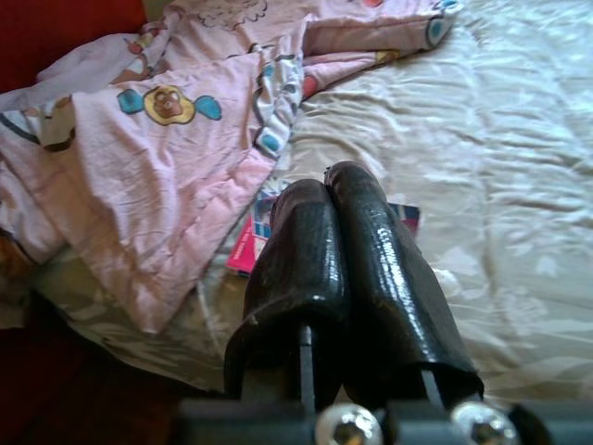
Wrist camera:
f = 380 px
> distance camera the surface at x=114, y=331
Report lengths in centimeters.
53.2 cm
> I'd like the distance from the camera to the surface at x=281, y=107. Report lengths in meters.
0.614 m
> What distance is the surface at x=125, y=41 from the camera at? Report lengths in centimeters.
77.6 cm
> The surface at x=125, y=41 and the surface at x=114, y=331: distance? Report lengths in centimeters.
59.6 cm
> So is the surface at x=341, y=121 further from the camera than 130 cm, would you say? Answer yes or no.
no
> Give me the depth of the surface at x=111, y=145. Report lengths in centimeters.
49.7 cm
